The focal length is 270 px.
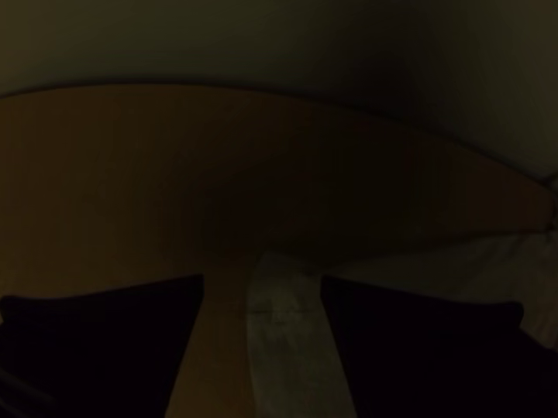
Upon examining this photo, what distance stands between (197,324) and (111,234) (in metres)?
0.07

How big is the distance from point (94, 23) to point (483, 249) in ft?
1.13

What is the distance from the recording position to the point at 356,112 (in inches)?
7.31

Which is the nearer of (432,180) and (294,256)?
(294,256)

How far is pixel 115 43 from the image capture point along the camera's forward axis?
13.8 cm

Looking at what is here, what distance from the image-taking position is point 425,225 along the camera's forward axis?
0.17m

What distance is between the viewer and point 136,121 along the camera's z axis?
14.6 cm

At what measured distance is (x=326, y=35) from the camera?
0.496 feet

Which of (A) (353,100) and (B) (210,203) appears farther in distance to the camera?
(A) (353,100)

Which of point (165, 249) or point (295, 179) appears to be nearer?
point (165, 249)

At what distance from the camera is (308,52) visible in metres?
0.17

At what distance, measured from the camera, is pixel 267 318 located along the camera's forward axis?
0.13 m

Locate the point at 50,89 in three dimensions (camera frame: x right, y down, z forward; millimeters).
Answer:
(-181, -98, 139)

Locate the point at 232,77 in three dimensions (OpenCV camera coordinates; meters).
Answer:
(-0.033, -0.100, 0.182)

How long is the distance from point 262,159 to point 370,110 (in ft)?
0.37

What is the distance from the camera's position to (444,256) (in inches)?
6.54

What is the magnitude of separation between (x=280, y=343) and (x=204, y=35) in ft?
0.64

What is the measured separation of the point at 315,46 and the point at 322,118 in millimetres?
53

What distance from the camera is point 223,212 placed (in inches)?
5.58

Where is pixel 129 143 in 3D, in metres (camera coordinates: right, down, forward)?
(-0.090, -0.040, 0.141)

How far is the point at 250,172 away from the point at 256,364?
10.7 centimetres
